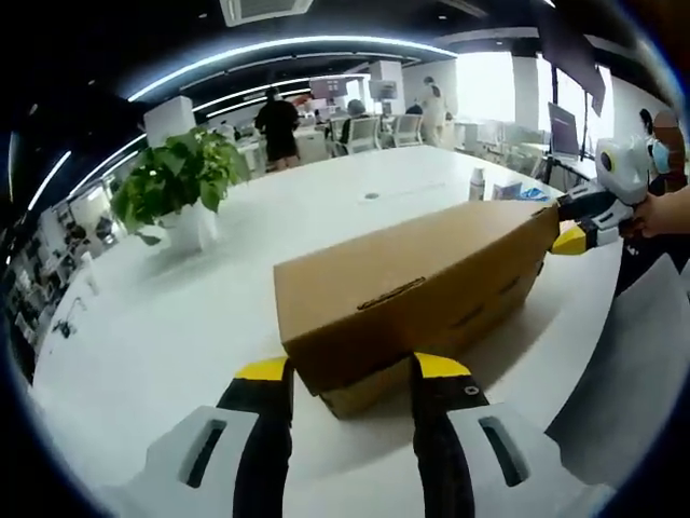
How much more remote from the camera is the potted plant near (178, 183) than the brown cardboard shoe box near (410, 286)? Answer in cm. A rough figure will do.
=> 24 cm
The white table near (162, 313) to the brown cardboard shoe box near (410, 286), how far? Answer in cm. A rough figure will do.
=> 45 cm
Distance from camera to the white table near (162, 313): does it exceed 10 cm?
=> yes
